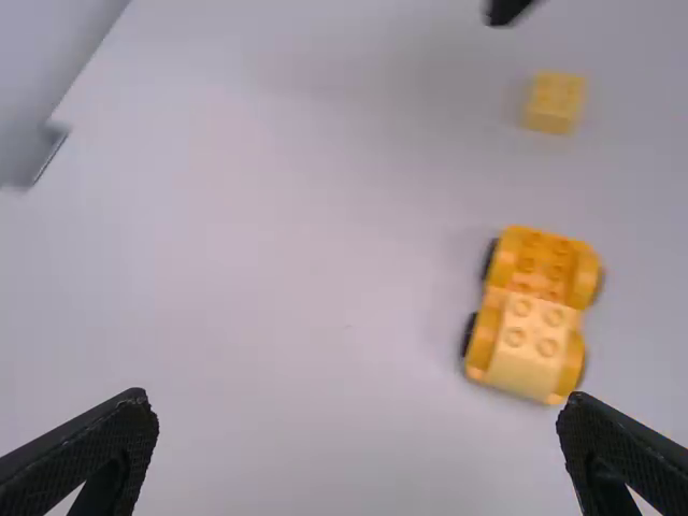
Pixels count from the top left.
- Does the end effector have to travel left to line up with the car?
1) No
2) Yes
- 1
- The gripper needs to line up with the block at column 557, row 94; what side-to-side move does that take?
1) right: 14 cm
2) left: 14 cm
- 1
- how much further forward from the jaw tips to the block at column 557, row 94
1) 23 cm
2) 15 cm
- 1
- Find how much the block at column 557, row 94 is above or below the end effector axis, per the wrist camera.
1) down: 5 cm
2) up: 5 cm
- 2
- Along the gripper's forward direction, how far do the fingertips have left to the car?
1) 10 cm
2) 19 cm
- 1
